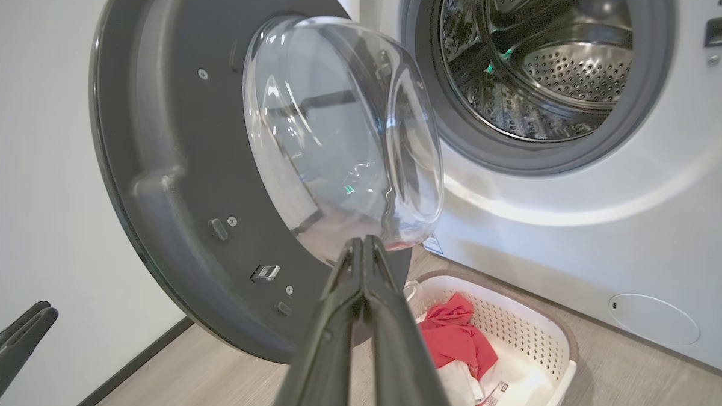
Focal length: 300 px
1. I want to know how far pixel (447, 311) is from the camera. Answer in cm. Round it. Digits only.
55
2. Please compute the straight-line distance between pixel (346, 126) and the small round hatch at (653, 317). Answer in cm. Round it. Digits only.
52
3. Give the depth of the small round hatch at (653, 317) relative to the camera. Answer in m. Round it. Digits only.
0.41
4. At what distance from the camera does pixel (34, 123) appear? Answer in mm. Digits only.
696
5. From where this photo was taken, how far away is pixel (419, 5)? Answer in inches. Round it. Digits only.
16
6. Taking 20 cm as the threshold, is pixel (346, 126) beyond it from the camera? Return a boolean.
True
